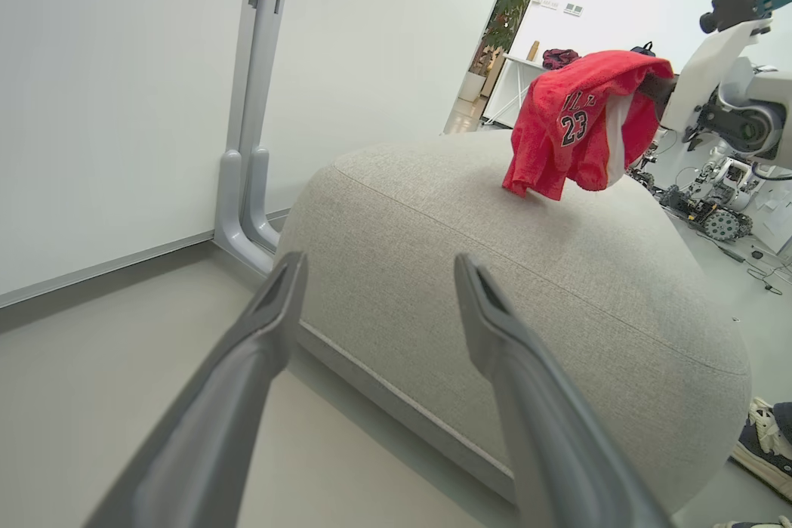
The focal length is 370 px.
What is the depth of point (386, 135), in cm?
107.7
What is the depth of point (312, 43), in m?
0.676
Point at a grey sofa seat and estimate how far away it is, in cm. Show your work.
Pixel: (528, 286)
Opposite edges: (322, 167), (730, 451)
Size in the image = sqrt((730 - 322)^2 + (451 - 167)^2) = 497 px
True size: about 53.8 cm
Depth = focal length * true size / size in the image = 370 * 53.8 / 497 = 40.1 cm
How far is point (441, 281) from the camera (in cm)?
40.1
